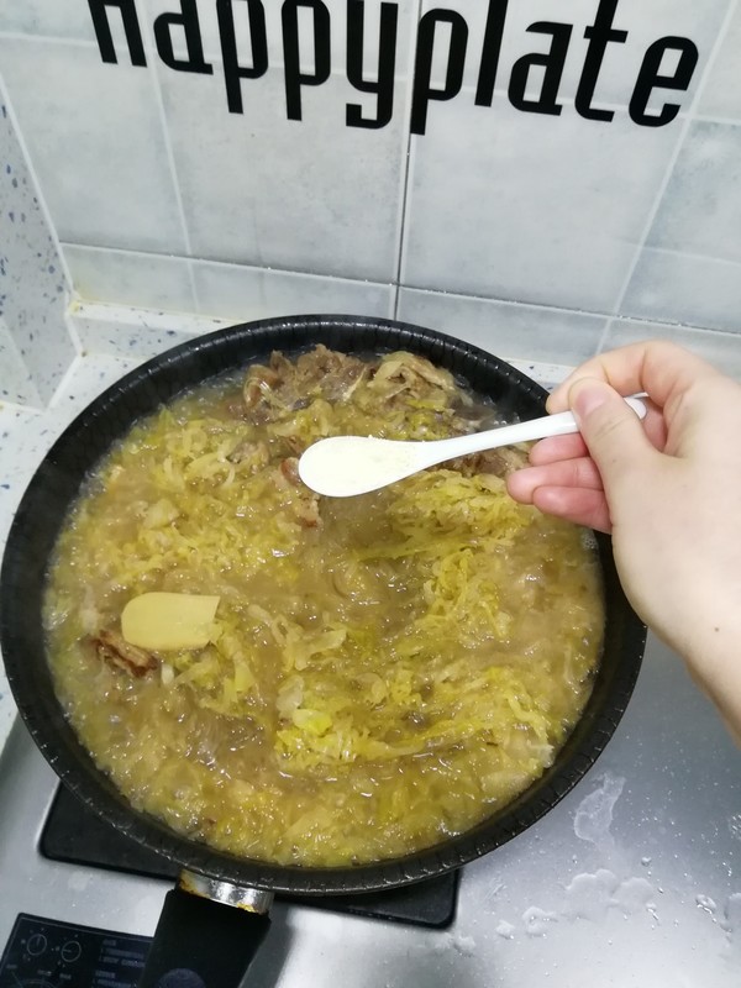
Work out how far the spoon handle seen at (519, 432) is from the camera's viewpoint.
16.3 in.

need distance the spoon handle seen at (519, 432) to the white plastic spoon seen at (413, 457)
About 1.7 in.

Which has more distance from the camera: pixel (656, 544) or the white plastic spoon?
The white plastic spoon is further.

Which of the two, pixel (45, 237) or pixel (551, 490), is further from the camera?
Pixel (45, 237) lies farther out.

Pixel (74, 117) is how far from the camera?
That's 18.3 in.

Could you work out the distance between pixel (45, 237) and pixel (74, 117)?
About 2.7 in.

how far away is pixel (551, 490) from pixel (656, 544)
Somewhere around 3.1 in.

